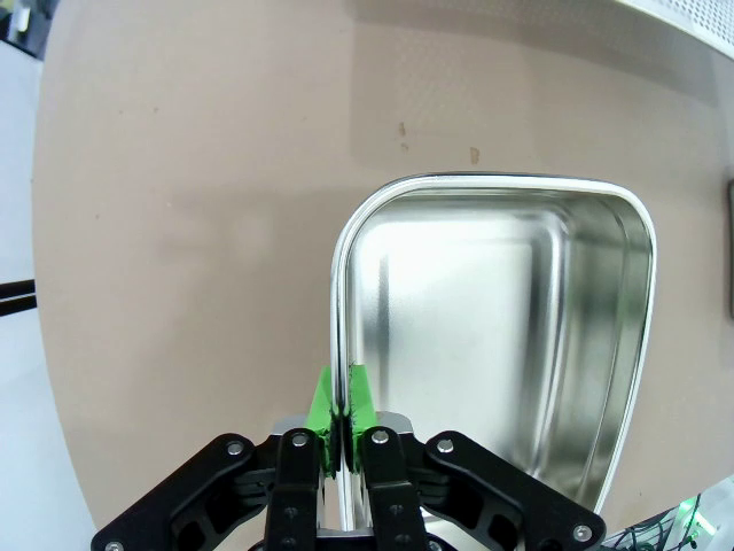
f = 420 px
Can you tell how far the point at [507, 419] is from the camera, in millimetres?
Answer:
Around 311 millimetres.
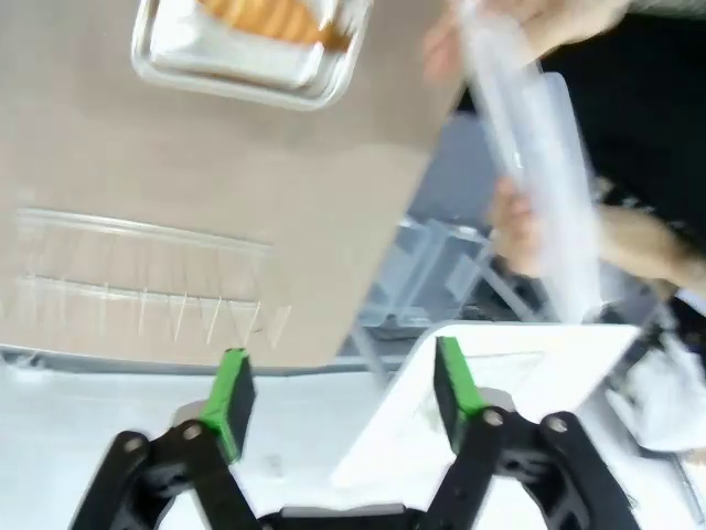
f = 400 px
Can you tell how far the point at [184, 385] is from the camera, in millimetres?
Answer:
Around 1649 millimetres.
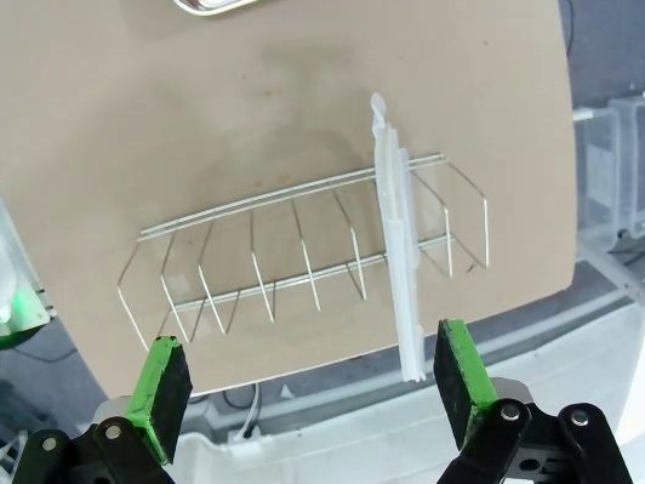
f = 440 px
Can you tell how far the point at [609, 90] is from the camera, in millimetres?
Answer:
Around 1299 millimetres.
